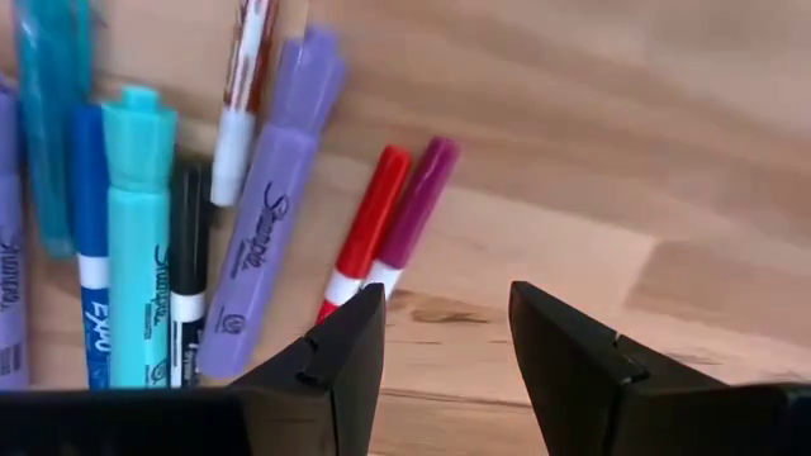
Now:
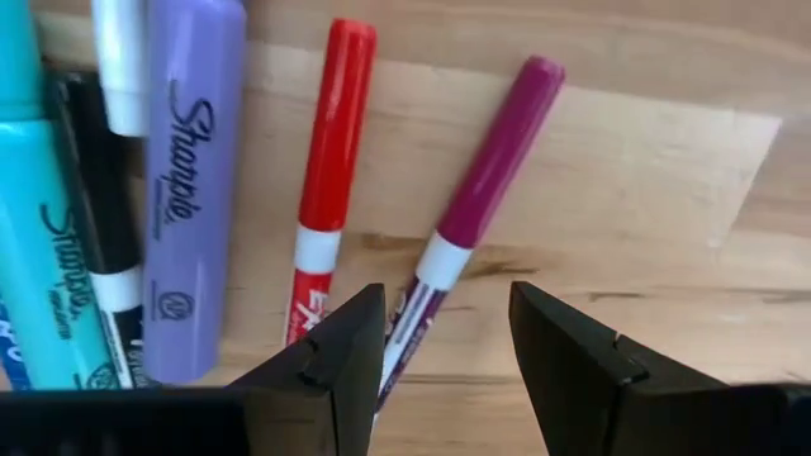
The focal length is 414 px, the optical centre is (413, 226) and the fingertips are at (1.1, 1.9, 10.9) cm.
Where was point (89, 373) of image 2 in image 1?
[155, 364]
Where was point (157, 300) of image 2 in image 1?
[222, 319]
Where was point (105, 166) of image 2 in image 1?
[201, 223]
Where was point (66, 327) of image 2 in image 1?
[149, 330]
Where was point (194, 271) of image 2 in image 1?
[250, 301]
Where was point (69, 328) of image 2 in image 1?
[150, 331]
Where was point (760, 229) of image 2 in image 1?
[646, 309]
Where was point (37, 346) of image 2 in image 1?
[125, 342]
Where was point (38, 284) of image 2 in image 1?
[141, 299]
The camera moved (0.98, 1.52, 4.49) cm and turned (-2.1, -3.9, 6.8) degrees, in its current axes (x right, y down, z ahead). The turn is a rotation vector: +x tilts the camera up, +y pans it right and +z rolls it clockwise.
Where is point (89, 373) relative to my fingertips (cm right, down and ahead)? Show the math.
Match in image 1: (155, 364)
Lens distortion: small
Without the rotation = (155, 364) rotated by (2.1, 3.9, -6.8) degrees = (211, 369)
Parallax in x = 211 - 89 = 122 px
Pixels from centre = 211 - 413 = -202 px
Depth = (focal length × move right - pixels from centre × move ahead) / parallax = (414 × 0.98 - (-202) × 4.49) / 122 = (405.72 - (-906.98)) / 122 = 1312.7 / 122 = 10.8 cm
Right of the camera ≈ -8.6 cm
Down from the camera ≈ 3.9 cm
Offset = (right, down, depth) - fingertips = (-8.6, 3.9, 10.8) - (1.1, 1.9, 10.9) = (-9.7, 2.0, -0.1) cm
Between the fingers? no
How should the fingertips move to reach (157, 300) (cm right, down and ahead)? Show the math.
Match in image 1: (222, 319)
Lens distortion: small
Without the rotation = (222, 319) rotated by (2.1, 3.9, -6.8) degrees = (267, 320)
Parallax in x = 267 - 157 = 110 px
Pixels from centre = 267 - 413 = -146 px
Depth = (focal length × move right - pixels from centre × move ahead) / parallax = (414 × 0.98 - (-146) × 4.49) / 110 = (405.72 - (-655.54)) / 110 = 1061.26 / 110 = 9.6 cm
Right of the camera = (x - centre x) × depth / focal length = (157 - 413) × 9.6 / 414 = -5.9 cm
Down from the camera = (y - centre y) × depth / focal length = (300 - 226) × 9.6 / 414 = 1.7 cm
Offset = (right, down, depth) - fingertips = (-5.9, 1.7, 9.6) - (1.1, 1.9, 10.9) = (-7.0, -0.2, -1.3) cm
Between the fingers? no
